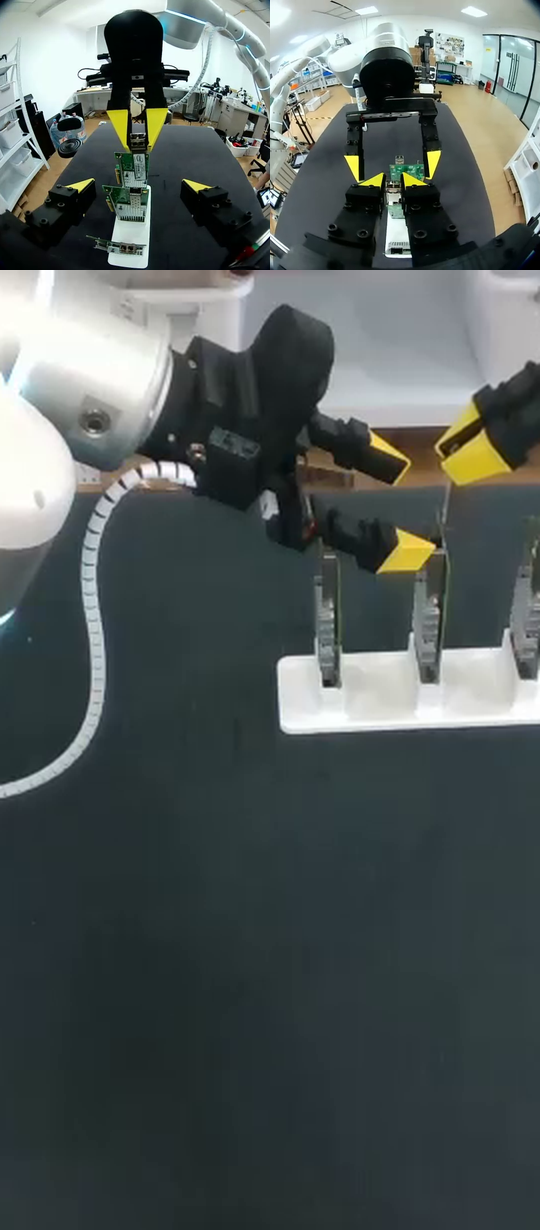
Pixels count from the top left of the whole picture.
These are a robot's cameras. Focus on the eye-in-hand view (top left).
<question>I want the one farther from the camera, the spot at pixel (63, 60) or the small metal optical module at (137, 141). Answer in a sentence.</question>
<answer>Ranking the spot at pixel (63, 60) and the small metal optical module at (137, 141) by depth, the farther comes out as the spot at pixel (63, 60).</answer>
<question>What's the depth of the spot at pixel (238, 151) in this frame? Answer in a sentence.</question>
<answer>The distance from the camera to the spot at pixel (238, 151) is 4.2 ft.</answer>
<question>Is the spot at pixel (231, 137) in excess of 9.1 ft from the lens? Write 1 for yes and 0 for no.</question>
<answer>0</answer>
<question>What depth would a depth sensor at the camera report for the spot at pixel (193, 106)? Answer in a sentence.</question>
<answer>The spot at pixel (193, 106) is at a depth of 8.5 ft.</answer>
